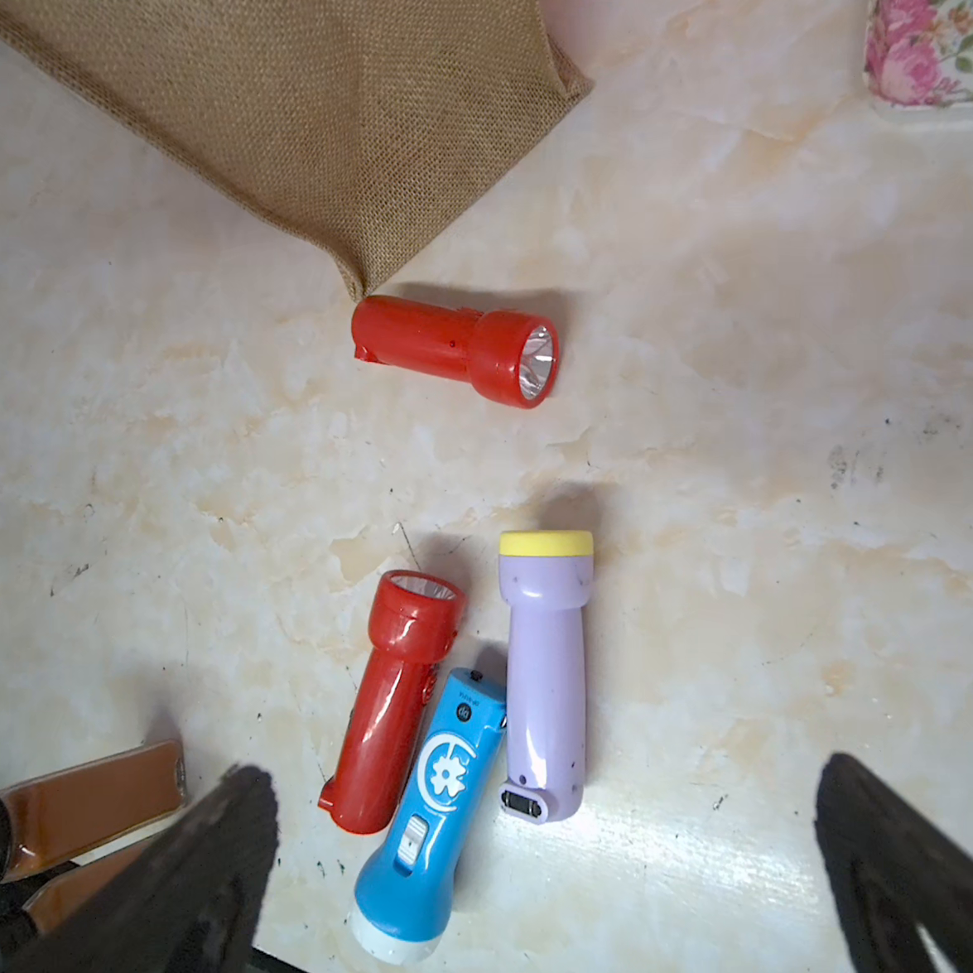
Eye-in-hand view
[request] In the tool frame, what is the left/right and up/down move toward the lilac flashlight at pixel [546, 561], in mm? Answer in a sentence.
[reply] The alignment correction needed for the lilac flashlight at pixel [546, 561] in gripper coordinates is 2 millimetres left and 55 millimetres down.
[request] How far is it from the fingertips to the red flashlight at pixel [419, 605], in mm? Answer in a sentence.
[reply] The gap between the jaw tips and the red flashlight at pixel [419, 605] is about 188 millimetres.
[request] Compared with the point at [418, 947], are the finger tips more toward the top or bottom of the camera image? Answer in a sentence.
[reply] The finger tips are closer to the top edge than the point at [418, 947].
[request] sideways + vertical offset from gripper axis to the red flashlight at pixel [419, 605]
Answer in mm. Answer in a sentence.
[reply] The alignment correction needed for the red flashlight at pixel [419, 605] in the end effector's frame is 64 millimetres left and 86 millimetres down.
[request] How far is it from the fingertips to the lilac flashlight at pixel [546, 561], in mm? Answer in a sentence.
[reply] The gap between the jaw tips and the lilac flashlight at pixel [546, 561] is about 156 millimetres.
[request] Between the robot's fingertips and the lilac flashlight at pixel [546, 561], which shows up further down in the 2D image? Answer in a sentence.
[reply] In the 2D image, the robot's fingertips appear further down.
